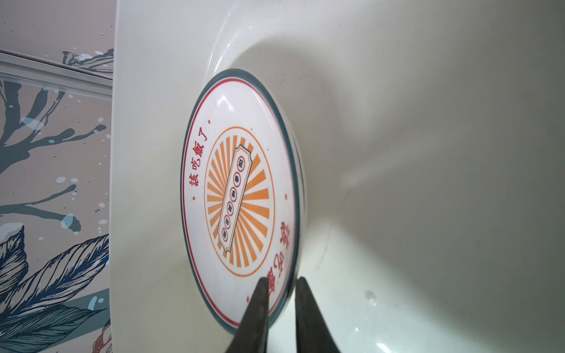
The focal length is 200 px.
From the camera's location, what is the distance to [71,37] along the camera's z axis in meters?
0.34

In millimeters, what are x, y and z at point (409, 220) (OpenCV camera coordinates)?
(58, 20, 90)

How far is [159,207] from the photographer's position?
9.17 inches

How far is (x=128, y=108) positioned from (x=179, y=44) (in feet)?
0.24

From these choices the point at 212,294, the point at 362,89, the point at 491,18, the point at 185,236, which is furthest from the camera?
the point at 185,236

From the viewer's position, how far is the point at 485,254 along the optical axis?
0.239ft

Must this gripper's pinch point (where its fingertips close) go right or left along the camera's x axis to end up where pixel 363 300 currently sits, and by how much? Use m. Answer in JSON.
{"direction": "right", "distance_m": 0.045}

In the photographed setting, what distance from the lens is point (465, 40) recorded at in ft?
0.24

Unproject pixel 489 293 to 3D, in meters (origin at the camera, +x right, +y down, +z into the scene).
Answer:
(0.076, 0.041, 0.073)

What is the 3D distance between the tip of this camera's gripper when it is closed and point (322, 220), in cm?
4.8

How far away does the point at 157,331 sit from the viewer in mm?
200

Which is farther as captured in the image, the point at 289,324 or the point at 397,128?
the point at 289,324

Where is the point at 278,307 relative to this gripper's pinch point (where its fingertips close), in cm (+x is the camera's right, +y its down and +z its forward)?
(-0.1, 2.1, 1.9)

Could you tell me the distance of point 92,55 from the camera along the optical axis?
0.38 metres

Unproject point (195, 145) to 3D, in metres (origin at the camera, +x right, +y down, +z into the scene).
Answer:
(-0.085, -0.026, 0.196)

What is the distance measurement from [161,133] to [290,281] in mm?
193

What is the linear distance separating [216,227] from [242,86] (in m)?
0.12

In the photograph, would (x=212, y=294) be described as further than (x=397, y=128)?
Yes

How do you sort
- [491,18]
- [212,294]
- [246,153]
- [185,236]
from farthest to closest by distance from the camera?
[185,236] → [212,294] → [246,153] → [491,18]

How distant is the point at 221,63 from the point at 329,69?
0.420 ft

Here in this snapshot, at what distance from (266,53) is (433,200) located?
14.3 centimetres

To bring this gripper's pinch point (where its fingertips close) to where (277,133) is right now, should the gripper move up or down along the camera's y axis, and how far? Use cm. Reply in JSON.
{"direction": "up", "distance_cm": 7.2}

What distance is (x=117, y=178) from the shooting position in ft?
0.66

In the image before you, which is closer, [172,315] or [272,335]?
[272,335]

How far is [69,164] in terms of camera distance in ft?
1.46

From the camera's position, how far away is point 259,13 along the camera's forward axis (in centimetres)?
14.3

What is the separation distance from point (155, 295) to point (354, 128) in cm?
26.2
